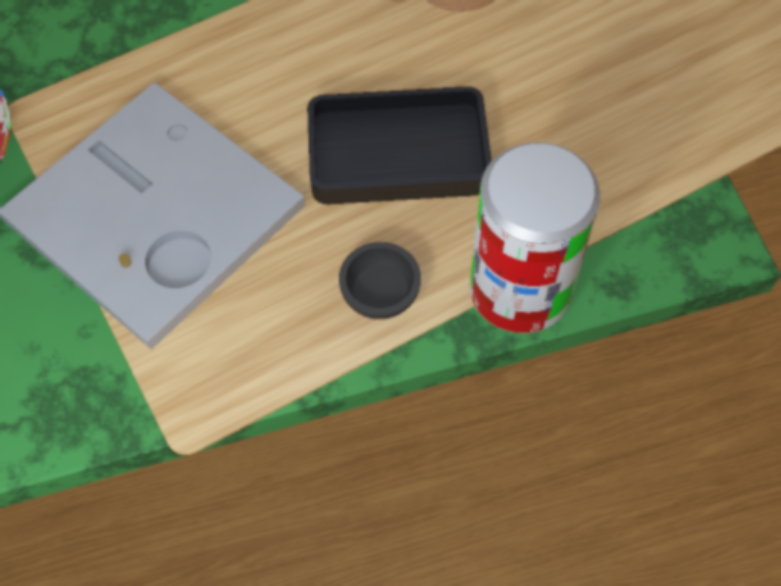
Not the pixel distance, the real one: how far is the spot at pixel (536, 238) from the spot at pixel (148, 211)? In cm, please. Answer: about 27.6 centimetres
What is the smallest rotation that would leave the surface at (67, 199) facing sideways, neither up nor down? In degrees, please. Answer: about 90°
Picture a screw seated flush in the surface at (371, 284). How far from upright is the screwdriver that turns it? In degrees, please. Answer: about 0°
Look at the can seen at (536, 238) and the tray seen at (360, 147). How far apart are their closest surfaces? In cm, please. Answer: about 4.4 centimetres
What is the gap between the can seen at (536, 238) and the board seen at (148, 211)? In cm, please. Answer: about 12.3 centimetres
